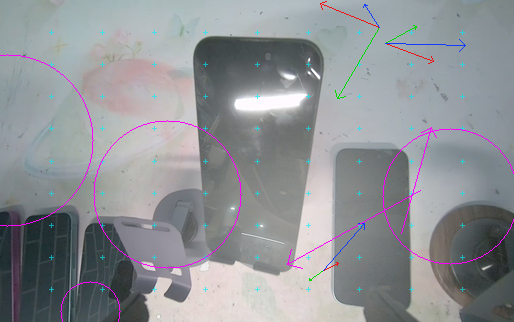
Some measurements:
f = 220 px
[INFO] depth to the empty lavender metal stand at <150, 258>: 20.1 cm.
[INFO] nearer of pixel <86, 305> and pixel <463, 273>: Pixel <463, 273>.
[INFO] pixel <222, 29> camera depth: 30.6 cm.
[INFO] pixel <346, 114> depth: 25.8 cm.
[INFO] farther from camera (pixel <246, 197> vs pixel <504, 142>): Pixel <504, 142>.
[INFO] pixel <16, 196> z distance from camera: 29.9 cm.
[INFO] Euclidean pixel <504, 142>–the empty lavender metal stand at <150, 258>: 36.5 cm.
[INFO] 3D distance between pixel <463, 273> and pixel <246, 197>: 21.7 cm.
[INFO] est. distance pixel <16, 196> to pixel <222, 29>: 35.3 cm.
